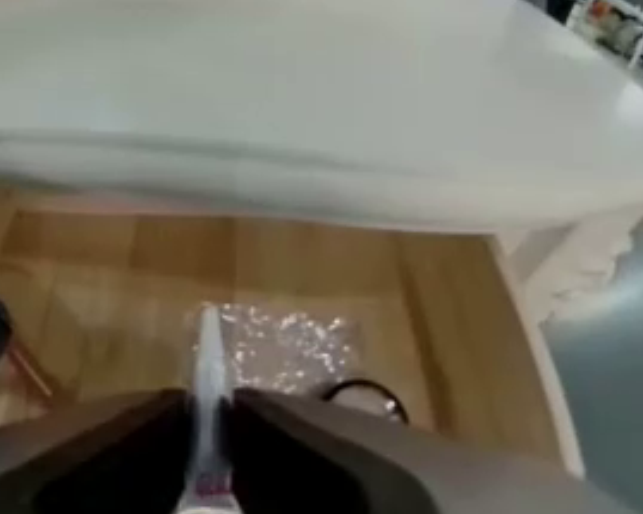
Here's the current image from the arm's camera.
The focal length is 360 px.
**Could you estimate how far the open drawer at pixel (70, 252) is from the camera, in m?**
Maybe 0.207m.

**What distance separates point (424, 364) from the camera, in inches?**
I'd say 8.9in.

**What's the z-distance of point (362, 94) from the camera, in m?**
Roughly 0.131m from the viewpoint.

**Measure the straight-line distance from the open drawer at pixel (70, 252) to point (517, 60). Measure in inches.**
Approximately 12.1in.

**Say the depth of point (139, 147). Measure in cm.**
It's about 9.5cm away.

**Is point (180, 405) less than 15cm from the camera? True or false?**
True

